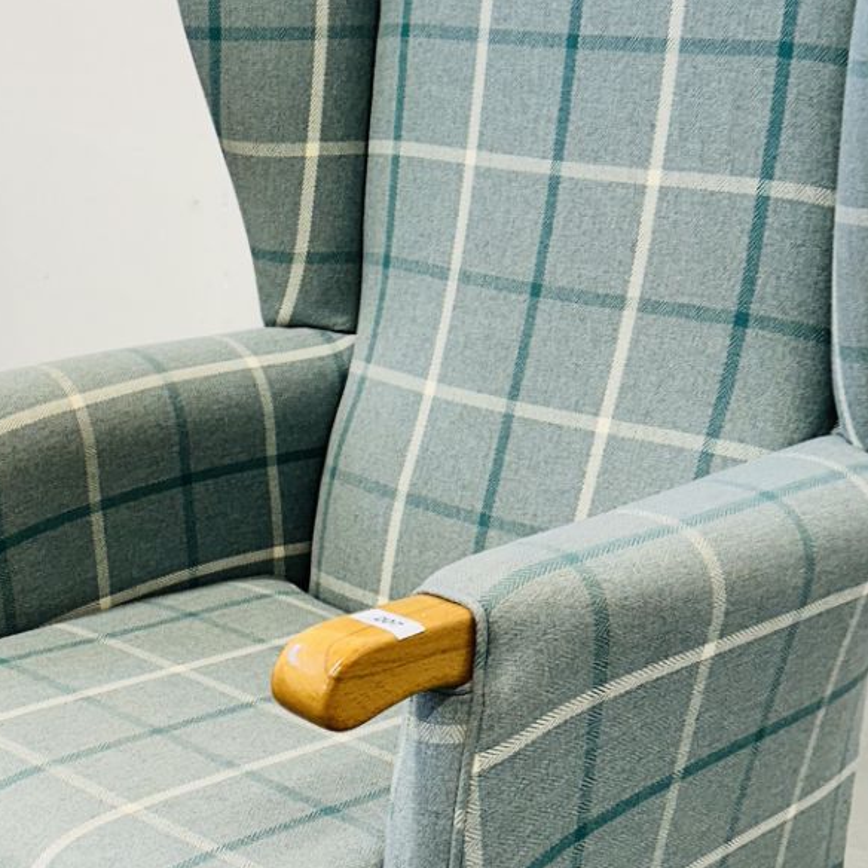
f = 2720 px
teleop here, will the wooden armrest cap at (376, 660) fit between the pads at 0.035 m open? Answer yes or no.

no

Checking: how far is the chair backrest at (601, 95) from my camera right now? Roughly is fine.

I'd say 1.8 m.

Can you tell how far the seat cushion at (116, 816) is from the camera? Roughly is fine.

It's about 1.6 m away.

